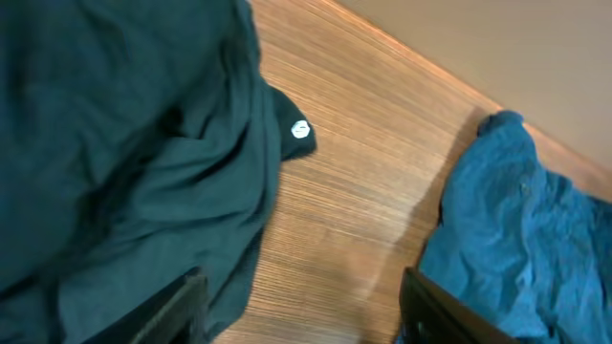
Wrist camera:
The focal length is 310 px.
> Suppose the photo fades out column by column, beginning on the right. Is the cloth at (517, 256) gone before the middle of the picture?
Yes.
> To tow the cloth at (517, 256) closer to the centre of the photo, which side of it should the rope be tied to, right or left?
Left.
